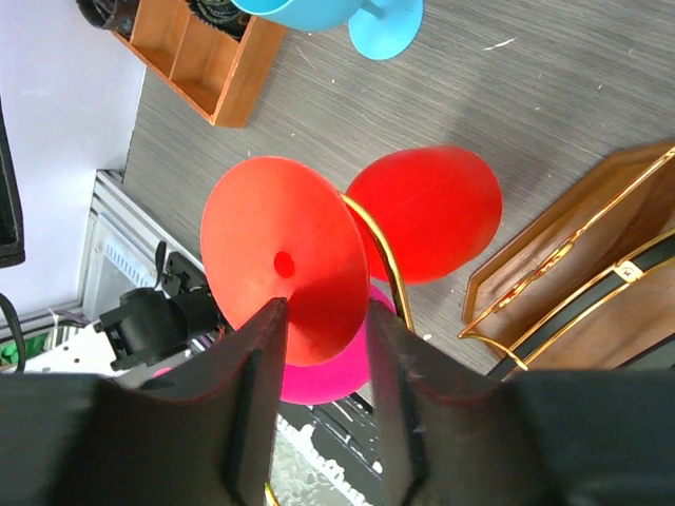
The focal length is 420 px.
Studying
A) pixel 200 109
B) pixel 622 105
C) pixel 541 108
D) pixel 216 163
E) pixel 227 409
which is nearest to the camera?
pixel 227 409

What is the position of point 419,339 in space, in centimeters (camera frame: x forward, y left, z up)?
(10.2, -2.1, -2.0)

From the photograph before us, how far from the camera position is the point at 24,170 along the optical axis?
59.1cm

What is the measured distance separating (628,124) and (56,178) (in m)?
0.725

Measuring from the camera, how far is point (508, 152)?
1.134ft

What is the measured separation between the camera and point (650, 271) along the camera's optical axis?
0.276m

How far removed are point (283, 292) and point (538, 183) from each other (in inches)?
10.91

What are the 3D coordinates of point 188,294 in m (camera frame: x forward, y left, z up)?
(0.546, 0.190, -0.049)

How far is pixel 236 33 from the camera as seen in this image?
0.414 metres

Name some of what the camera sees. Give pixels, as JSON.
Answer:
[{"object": "smooth red wine glass", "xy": [285, 269]}]

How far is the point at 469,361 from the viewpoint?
1.310 ft

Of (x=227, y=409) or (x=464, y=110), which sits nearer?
(x=227, y=409)

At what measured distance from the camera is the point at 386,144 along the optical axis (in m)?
0.402

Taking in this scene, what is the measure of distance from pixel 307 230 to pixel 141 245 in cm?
59.2

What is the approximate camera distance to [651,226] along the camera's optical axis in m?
0.290

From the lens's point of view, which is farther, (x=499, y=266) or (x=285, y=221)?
(x=499, y=266)

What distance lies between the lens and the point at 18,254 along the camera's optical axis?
0.167 metres

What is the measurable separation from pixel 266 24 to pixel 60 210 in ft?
1.584
